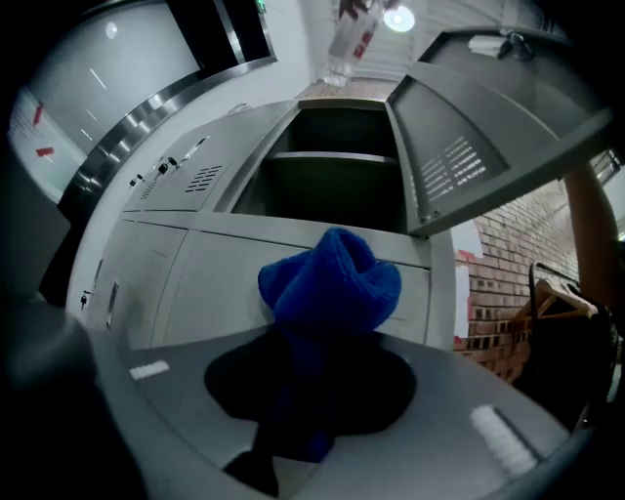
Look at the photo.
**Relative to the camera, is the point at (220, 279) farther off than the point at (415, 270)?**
yes

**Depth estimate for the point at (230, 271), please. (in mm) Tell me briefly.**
The point at (230, 271) sits about 139 mm away.

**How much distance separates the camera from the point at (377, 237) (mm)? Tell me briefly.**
About 133 mm from the camera.

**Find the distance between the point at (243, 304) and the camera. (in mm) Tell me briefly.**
Looks like 124 mm.

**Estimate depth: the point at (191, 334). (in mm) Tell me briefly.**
Estimated at 116 mm.

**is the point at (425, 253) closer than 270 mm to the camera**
yes

